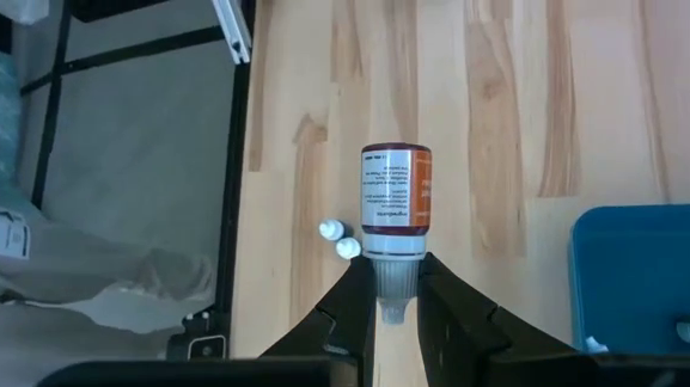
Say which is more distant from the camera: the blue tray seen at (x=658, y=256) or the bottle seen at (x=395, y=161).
The blue tray.

